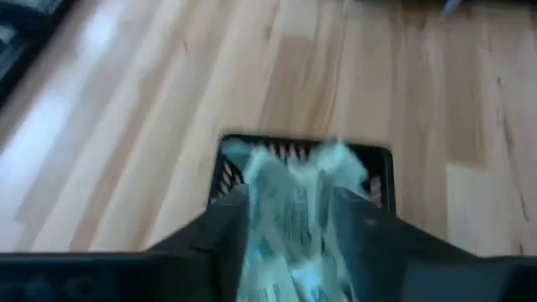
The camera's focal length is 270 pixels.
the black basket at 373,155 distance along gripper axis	0.067 m
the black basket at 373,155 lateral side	Right
